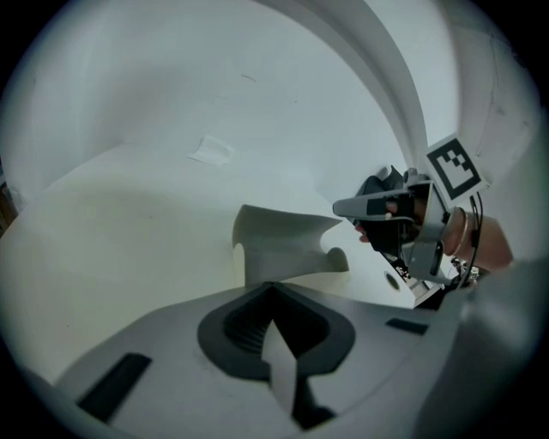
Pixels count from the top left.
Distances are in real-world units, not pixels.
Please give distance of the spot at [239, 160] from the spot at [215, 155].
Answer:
Best guess: 3.4 inches.
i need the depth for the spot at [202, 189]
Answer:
Depth: 9.2 inches.
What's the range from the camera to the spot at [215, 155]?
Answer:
The camera is 15.3 inches from the spot at [215, 155].
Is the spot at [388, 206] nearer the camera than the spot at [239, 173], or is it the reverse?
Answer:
Going with the spot at [388, 206].
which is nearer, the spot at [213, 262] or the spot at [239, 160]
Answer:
The spot at [213, 262] sits closer.
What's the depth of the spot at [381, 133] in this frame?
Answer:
Its depth is about 21.6 inches.
